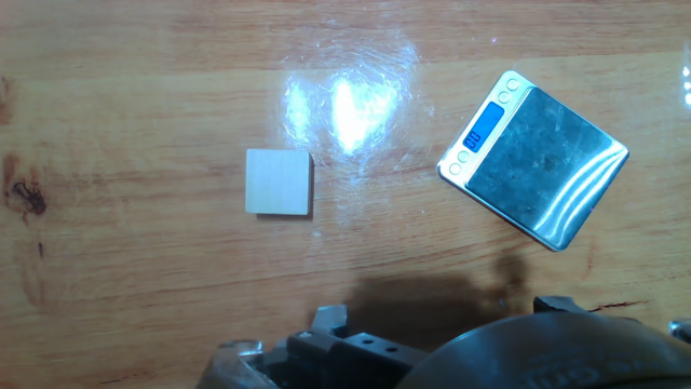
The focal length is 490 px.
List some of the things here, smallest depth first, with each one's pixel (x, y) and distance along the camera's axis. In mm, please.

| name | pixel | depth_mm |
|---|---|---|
| wooden block | [278, 182] | 379 |
| silver digital scale | [525, 156] | 409 |

